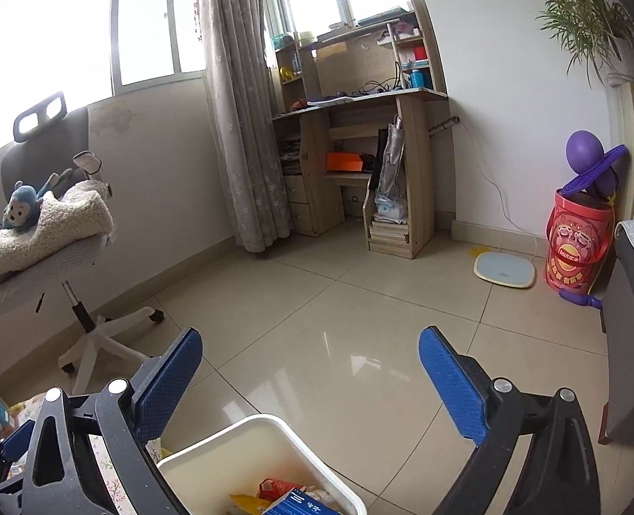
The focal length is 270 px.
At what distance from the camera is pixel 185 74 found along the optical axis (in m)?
1.096

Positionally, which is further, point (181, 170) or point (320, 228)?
point (320, 228)

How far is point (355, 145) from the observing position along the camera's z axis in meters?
1.434

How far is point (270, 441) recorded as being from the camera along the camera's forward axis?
1.041ft

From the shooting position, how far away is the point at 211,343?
859mm

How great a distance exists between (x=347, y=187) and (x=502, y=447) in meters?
1.750

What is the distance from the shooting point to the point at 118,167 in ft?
3.229

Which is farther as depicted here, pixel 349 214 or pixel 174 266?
pixel 349 214

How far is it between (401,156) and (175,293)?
1207 mm

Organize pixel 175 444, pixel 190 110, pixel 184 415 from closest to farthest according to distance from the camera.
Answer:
1. pixel 175 444
2. pixel 184 415
3. pixel 190 110

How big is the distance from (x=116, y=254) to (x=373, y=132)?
1469 mm

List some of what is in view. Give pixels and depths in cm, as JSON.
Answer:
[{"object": "bin", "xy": [208, 446], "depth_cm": 27.6}]

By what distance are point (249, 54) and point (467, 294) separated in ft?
4.854

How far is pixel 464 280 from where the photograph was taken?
0.921 m

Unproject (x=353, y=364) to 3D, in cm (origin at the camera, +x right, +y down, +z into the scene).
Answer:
(10.1, 29.8, 70.4)

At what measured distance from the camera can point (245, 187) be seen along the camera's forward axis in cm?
123.2

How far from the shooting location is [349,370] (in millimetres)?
687

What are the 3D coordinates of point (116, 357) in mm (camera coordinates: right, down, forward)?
(-796, 400, 790)
